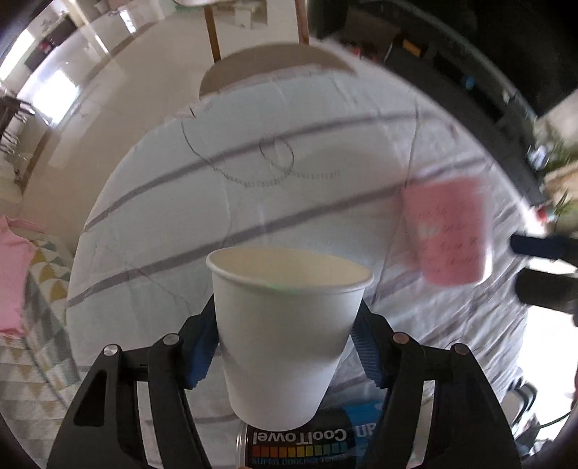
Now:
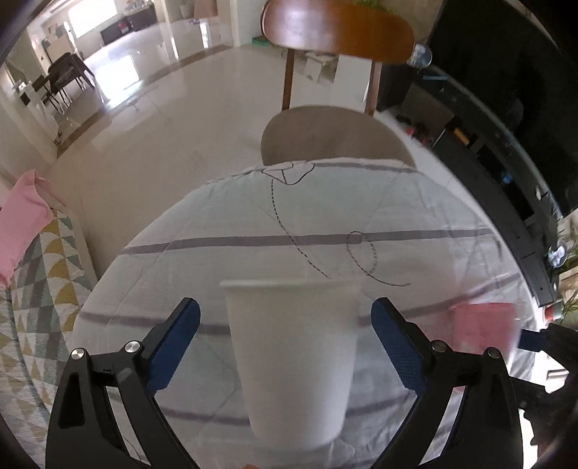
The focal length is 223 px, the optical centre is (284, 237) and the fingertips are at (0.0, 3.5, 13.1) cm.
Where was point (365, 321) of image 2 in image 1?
[293, 220]
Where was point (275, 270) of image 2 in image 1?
[196, 192]
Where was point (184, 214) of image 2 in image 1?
[117, 178]
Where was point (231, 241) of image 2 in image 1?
[155, 183]
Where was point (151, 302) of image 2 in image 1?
[108, 262]
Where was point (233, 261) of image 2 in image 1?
[160, 198]
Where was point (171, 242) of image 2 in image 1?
[111, 205]
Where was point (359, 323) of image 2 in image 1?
[289, 224]
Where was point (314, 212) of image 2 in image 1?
[223, 132]
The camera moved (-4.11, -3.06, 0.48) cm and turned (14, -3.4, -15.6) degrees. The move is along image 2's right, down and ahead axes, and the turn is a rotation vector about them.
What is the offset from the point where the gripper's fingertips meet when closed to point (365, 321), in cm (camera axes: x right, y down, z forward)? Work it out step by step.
Match in image 1: (293, 220)
Lens distortion: too large to triangulate
Estimated depth ≈ 13.8 cm
Right of the camera ≈ 5.6 cm
Down from the camera ≈ 5.8 cm
Offset = (right, down, depth) − fingertips = (5.6, 5.8, 13.8) − (0.0, 3.5, 13.1) = (5.6, 2.3, 0.7) cm
Between the fingers? no
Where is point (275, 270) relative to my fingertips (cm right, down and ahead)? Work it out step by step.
Match in image 1: (196, 192)
Lens distortion: too large to triangulate
Estimated depth ≈ 14.8 cm
Right of the camera = (x − centre x) × depth / focal length = (275 − 284) × 14.8 / 223 = -0.6 cm
Down from the camera = (y − centre y) × depth / focal length = (270 − 237) × 14.8 / 223 = 2.2 cm
Offset = (right, down, depth) − fingertips = (-0.6, 2.2, 14.8) − (0.0, 3.5, 13.1) = (-0.6, -1.3, 1.7) cm
Between the fingers? no
